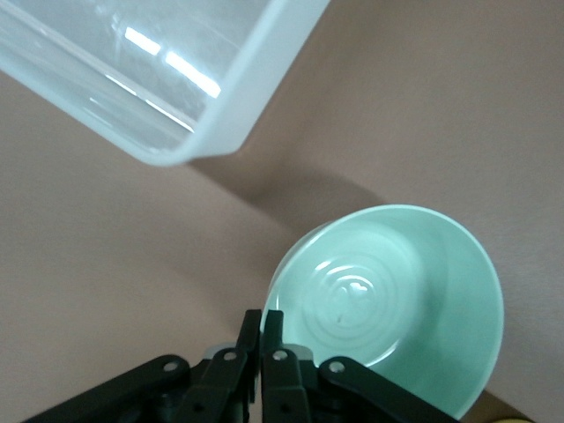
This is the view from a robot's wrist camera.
distance camera the pale mint-green bowl at (397, 299)
Use mm. Write 'unknown' for anything that's not in the picture.
The pale mint-green bowl at (397, 299) sits 196 millimetres from the camera.

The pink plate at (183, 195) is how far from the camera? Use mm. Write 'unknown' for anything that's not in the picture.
unknown

